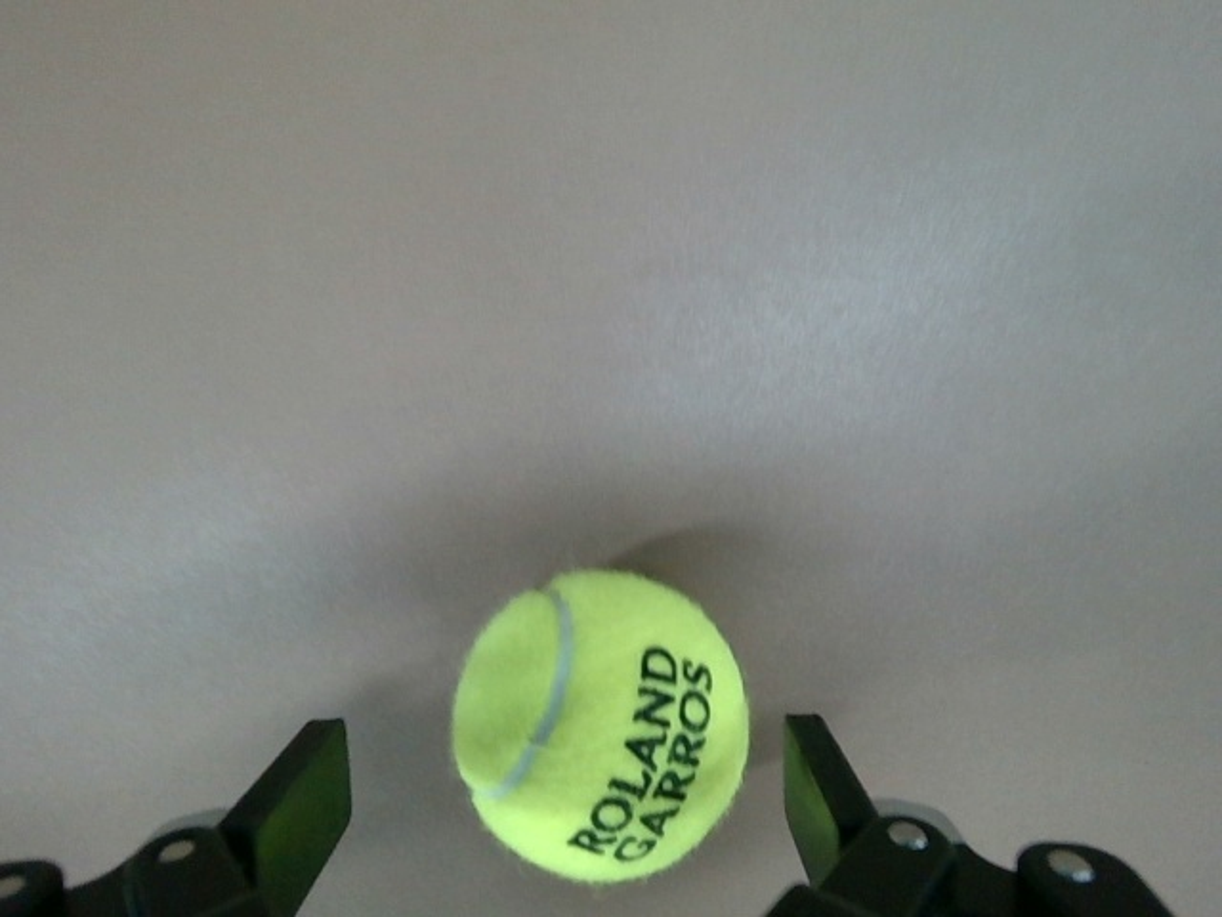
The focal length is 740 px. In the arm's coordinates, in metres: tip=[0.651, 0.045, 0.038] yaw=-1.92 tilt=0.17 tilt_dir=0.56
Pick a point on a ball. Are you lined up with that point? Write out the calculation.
Ball: at (600, 723)
Spot straight below the gripper: (566, 730)
Offset right in the picture: about 0.009 m
Offset up in the picture: about 0.007 m
Picture right, in the arm's axes = (cos(yaw), sin(yaw)) = (cos(-1.92), sin(-1.92)) = (-0.342, -0.940)
Picture up, in the arm's axes = (-sin(yaw), cos(yaw)) = (0.940, -0.342)
Move = offset right * picture right + offset up * picture up = 0.009 * (-0.342, -0.940) + 0.007 * (0.940, -0.342) = (0.004, -0.011) m
New position = tip + move = (0.651, 0.045) + (0.004, -0.011) = (0.655, 0.034) m
Distance to move = sqrt(0.004^2 + (-0.011)^2) = 0.012 m
Lined up (within 0.02 m)? 0.012 < 0.02, so yes
